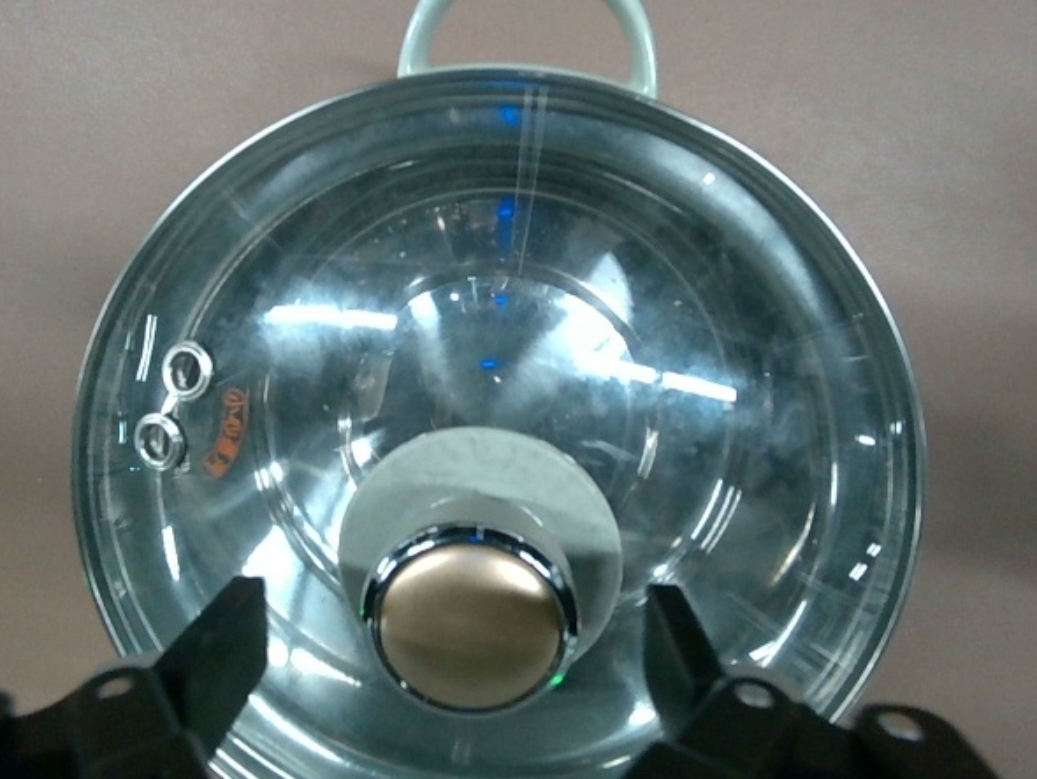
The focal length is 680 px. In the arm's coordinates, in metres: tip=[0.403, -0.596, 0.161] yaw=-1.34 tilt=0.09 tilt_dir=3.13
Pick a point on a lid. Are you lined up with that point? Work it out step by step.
Lid: at (514, 324)
Spot straight below the gripper: (456, 622)
Error right in the picture: about 0.015 m
Error up in the picture: about 0.067 m
Picture right, in the arm's axes = (cos(yaw), sin(yaw)) = (cos(-1.34), sin(-1.34)) = (0.229, -0.973)
Picture up, in the arm's axes = (-sin(yaw), cos(yaw)) = (0.973, 0.229)
Move = error right * picture right + error up * picture up = 0.015 * (0.229, -0.973) + 0.067 * (0.973, 0.229) = (0.069, 0.001) m
Goal = tip + move = (0.403, -0.596) + (0.069, 0.001) = (0.472, -0.595) m
Length of the move = sqrt(0.069^2 + 0.001^2) = 0.069 m
Lined up (within 0.02 m)? 0.069 >= 0.02, so no
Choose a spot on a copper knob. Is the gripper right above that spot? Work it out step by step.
Copper knob: at (470, 619)
Spot straight below the gripper: (456, 622)
Error right in the picture: about 0.006 m
Error up in the picture: about 0.018 m
Picture right, in the arm's axes = (cos(yaw), sin(yaw)) = (cos(-1.34), sin(-1.34)) = (0.229, -0.973)
Picture up, in the arm's axes = (-sin(yaw), cos(yaw)) = (0.973, 0.229)
Move = error right * picture right + error up * picture up = 0.006 * (0.229, -0.973) + 0.018 * (0.973, 0.229) = (0.019, -0.002) m
Goal = tip + move = (0.403, -0.596) + (0.019, -0.002) = (0.422, -0.598) m
Length of the move = sqrt(0.019^2 + (-0.002)^2) = 0.019 m
Lined up (within 0.02 m)? 0.019 < 0.02, so yes
